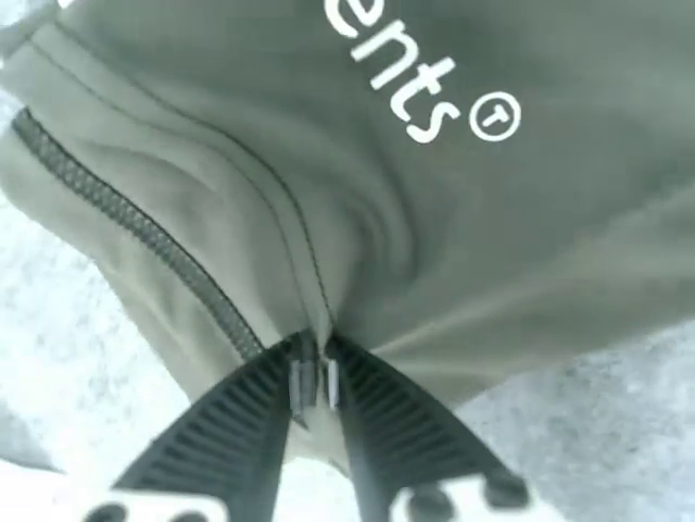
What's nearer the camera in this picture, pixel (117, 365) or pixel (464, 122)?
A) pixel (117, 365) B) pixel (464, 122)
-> B)
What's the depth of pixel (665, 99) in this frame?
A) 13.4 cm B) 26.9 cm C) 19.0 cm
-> A)
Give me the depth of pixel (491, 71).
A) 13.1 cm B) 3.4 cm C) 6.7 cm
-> A)
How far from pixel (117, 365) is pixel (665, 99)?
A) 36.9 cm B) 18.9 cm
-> B)
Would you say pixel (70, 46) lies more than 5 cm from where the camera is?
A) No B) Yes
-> B)
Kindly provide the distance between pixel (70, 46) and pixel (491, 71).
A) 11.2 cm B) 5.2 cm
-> A)
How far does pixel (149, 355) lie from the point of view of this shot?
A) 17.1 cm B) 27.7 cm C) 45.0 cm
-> A)
